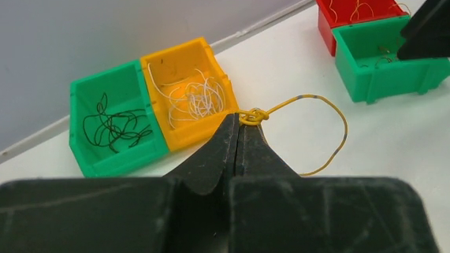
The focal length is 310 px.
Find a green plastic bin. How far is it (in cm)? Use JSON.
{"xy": [373, 74], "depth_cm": 45.9}
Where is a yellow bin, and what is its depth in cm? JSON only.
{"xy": [178, 66], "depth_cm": 57.3}
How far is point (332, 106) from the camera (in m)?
0.514
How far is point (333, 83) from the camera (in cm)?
55.1
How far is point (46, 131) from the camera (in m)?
0.566
